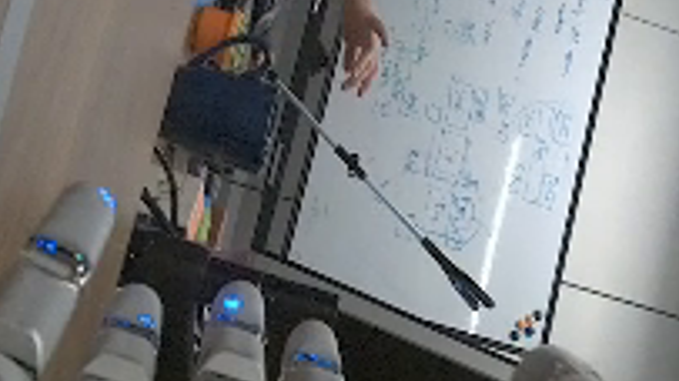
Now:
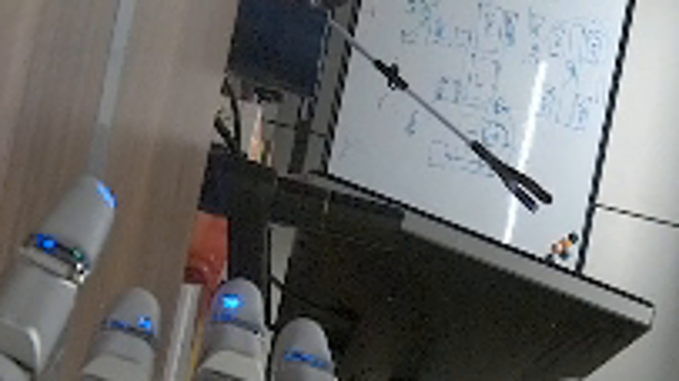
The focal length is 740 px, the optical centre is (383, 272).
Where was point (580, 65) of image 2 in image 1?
[549, 145]
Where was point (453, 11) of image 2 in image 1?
[425, 86]
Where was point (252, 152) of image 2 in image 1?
[190, 225]
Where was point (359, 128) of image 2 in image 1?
[328, 195]
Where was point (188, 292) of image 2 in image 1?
hidden
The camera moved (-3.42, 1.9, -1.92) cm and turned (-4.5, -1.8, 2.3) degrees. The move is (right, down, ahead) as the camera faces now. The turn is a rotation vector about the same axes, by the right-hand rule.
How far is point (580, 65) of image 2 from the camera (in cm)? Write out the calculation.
In image 1: (549, 145)
Lens distortion: small, but non-square pixels can throw off triangulation
Estimated depth ≈ 212.0 cm
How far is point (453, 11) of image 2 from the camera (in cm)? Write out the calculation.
In image 1: (425, 86)
Lens distortion: small, but non-square pixels can throw off triangulation
Estimated depth ≈ 207.6 cm
